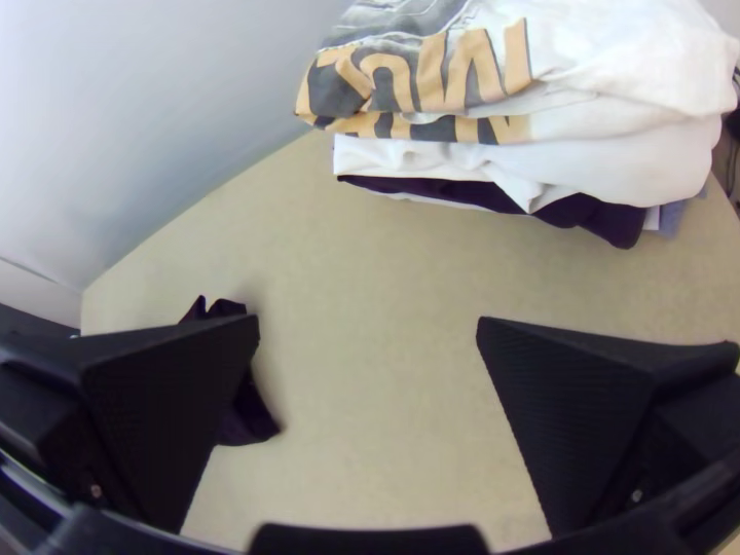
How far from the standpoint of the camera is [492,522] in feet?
0.817

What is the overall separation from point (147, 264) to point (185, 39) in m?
0.414

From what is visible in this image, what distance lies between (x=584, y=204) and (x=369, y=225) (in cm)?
22.6

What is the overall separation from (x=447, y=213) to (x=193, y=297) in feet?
1.267

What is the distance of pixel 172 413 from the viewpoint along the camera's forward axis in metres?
0.064

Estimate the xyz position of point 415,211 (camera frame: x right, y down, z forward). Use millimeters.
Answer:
(48, -69, 365)

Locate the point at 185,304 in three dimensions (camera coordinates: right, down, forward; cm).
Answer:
(-28.5, 4.9, 49.5)

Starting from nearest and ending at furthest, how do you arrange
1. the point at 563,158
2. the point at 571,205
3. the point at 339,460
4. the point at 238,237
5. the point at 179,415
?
the point at 179,415 → the point at 563,158 → the point at 571,205 → the point at 339,460 → the point at 238,237

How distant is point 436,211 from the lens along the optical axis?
0.355 meters

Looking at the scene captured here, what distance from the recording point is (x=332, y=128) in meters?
0.269

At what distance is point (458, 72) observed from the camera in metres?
0.180

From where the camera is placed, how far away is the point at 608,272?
263mm

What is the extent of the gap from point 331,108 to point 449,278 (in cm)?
18.7

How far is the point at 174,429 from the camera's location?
6.4 centimetres

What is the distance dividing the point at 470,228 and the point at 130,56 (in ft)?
1.810

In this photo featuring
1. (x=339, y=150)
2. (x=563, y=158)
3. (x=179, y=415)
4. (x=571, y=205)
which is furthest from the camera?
(x=339, y=150)

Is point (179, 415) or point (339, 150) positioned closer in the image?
point (179, 415)

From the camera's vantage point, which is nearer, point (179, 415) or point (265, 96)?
point (179, 415)

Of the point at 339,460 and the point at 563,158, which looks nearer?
the point at 563,158

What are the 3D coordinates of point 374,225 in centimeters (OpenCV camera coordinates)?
(0.5, -5.6, 38.3)

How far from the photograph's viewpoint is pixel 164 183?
648 mm

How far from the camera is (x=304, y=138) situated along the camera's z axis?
47.4cm

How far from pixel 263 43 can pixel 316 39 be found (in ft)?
0.267
